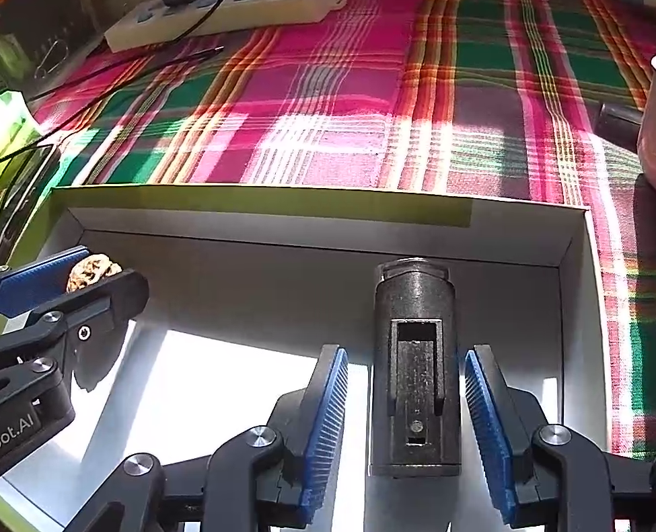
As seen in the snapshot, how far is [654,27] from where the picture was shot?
0.221 m

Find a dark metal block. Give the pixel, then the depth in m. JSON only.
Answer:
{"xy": [416, 375], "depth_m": 0.109}

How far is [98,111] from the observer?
0.949 feet

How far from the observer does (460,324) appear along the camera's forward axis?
135 millimetres

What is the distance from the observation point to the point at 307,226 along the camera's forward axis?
0.152m

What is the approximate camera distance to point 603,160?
159 millimetres

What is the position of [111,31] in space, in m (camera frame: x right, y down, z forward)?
(-0.247, -0.243, 0.350)

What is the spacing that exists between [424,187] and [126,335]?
0.145 metres

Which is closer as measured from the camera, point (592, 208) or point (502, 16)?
point (592, 208)

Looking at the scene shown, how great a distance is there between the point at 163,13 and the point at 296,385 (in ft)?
1.229

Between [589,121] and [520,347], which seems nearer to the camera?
[520,347]

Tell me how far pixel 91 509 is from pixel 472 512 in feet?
0.334

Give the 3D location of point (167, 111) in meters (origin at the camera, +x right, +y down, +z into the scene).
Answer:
(-0.113, -0.102, 0.255)

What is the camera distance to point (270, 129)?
0.705 feet

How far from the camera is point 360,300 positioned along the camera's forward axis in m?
0.148

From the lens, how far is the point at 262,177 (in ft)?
0.642

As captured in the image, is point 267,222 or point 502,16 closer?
point 267,222

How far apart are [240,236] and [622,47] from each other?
289 millimetres

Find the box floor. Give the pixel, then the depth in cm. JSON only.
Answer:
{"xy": [325, 260], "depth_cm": 16.0}

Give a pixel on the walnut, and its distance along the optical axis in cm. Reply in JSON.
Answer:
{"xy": [93, 272], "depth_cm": 15.4}
